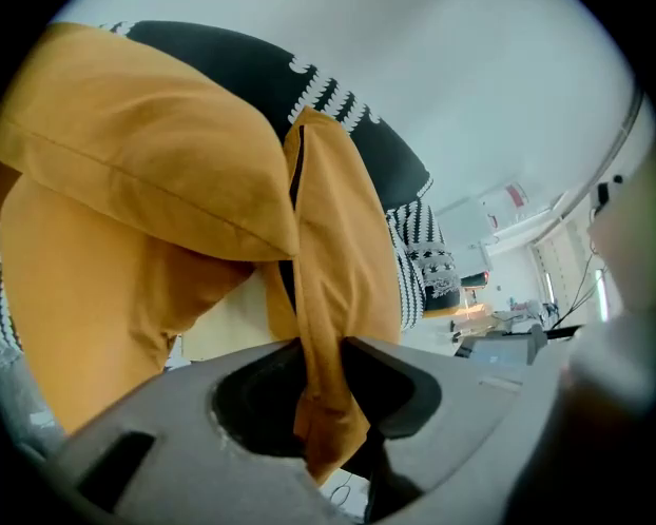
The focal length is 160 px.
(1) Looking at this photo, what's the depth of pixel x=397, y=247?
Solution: 0.702 m.
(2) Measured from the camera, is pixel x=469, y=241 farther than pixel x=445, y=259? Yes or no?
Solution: Yes.
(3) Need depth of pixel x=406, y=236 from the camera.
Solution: 0.755 m.
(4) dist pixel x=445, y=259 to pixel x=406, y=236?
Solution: 0.219 m.
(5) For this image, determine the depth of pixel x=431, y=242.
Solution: 0.664 m.
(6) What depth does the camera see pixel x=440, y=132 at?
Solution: 0.454 m.
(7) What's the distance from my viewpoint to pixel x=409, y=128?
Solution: 0.450 m.
